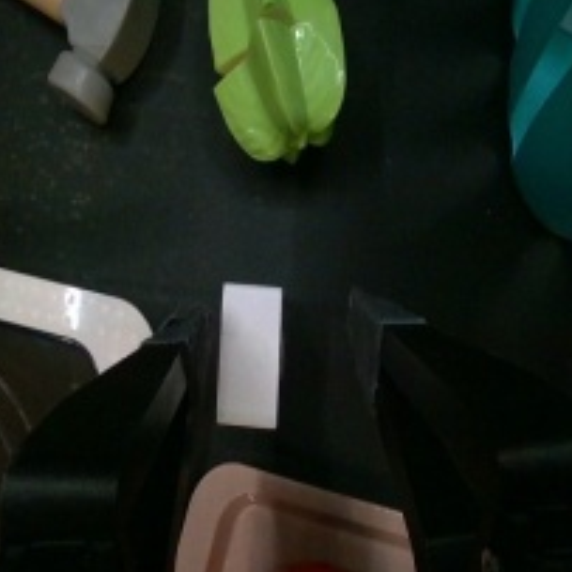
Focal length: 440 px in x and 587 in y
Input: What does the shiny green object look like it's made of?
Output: Glossy plastic
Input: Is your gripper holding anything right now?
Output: No, my jaws are open and don't appear to be gripping anything.
Input: What's the straight distance from the pink plate located at (x=291, y=528) over to pixel (x=147, y=376)?
Output: approx 90 millimeters
Input: If I'm looking through this camera, how far away is the toy hammer located at (x=94, y=7)?
Output: Somewhere near 155 millimeters.
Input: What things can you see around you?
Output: Green star-shaped fruit, white rectangular block, hammer-like object, pink tray, white-rimmed object, teal object
